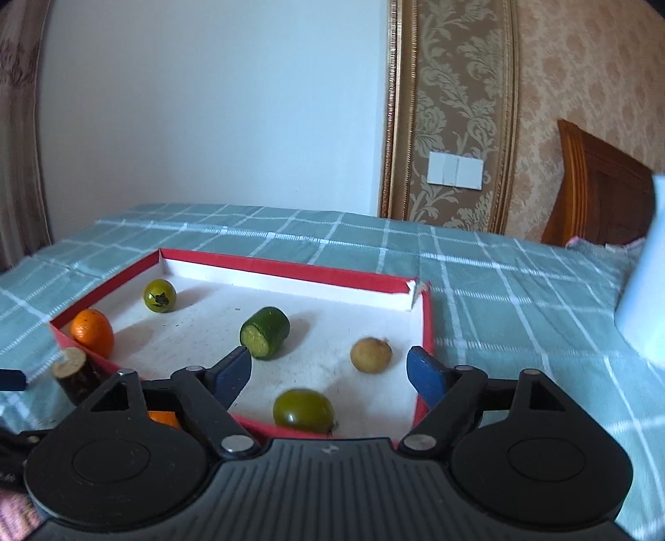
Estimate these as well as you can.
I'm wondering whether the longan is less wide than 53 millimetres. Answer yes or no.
Yes
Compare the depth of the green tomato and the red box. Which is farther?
The red box
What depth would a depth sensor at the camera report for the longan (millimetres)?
215 millimetres
